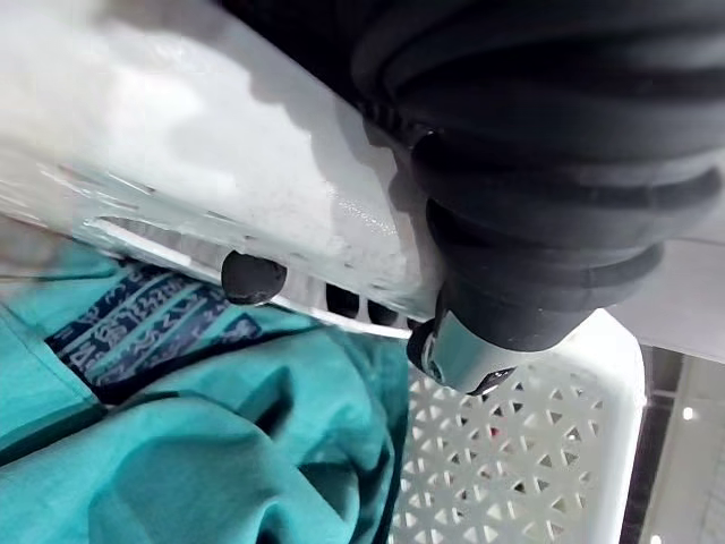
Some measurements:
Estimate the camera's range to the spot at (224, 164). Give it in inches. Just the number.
2.4
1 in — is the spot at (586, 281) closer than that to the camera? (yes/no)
No
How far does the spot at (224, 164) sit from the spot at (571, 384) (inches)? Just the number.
6.5
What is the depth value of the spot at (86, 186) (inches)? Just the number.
2.7
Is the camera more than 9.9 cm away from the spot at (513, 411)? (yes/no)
Yes
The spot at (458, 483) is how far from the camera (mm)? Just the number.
178
